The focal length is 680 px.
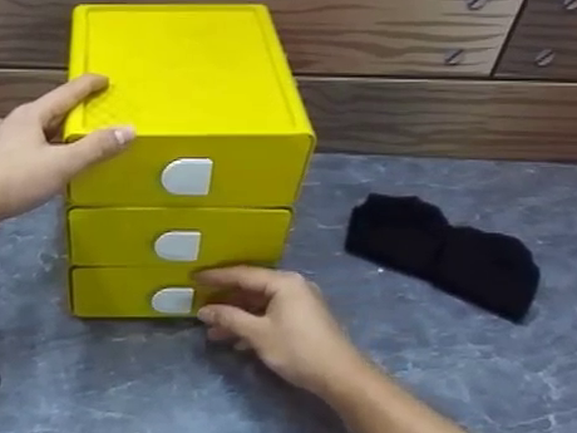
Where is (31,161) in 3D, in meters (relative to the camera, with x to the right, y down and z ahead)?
(-0.170, -0.038, 0.436)

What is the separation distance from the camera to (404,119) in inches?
34.52

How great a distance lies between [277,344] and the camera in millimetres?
555

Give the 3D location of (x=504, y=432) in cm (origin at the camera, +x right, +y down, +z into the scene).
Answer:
(17.2, 18.2, 65.4)

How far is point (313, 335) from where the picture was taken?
548mm

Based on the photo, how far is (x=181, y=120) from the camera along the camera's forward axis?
0.518 m

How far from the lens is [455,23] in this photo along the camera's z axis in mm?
804

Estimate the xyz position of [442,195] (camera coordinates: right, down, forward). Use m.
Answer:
(0.166, -0.024, 0.869)

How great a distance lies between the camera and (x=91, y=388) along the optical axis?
0.583 metres

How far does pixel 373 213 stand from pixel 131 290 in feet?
0.952

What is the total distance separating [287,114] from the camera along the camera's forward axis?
21.36 inches

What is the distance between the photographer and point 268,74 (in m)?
0.576

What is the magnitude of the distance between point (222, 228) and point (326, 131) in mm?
330

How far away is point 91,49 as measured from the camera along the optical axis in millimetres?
569
